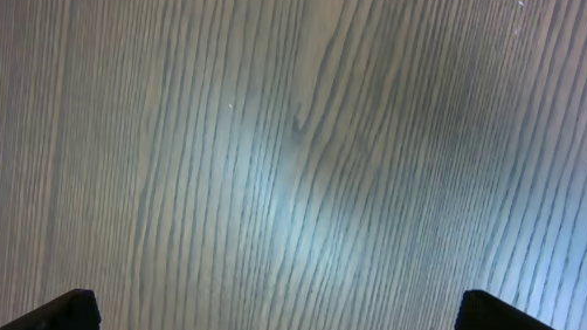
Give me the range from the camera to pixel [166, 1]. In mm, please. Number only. 300
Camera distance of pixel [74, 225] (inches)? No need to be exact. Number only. 13
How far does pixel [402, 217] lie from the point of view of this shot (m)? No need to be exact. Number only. 0.30
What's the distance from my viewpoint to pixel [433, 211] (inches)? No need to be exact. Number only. 12
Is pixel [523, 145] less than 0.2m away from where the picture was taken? No.
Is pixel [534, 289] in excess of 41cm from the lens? No.
